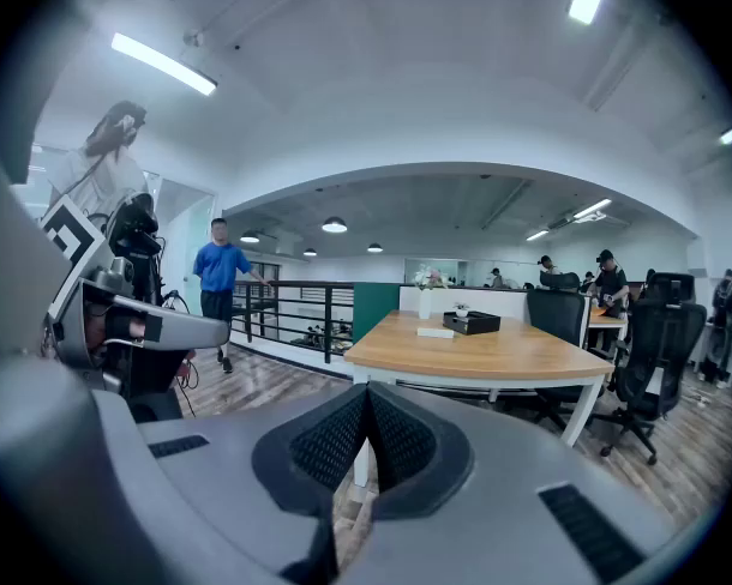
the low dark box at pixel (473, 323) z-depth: 2.6 ft
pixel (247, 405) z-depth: 3.8 ft
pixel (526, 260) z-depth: 15.0 ft
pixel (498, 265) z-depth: 16.2 ft
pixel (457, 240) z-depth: 17.3 ft
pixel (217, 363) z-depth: 5.6 ft
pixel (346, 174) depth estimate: 5.7 ft
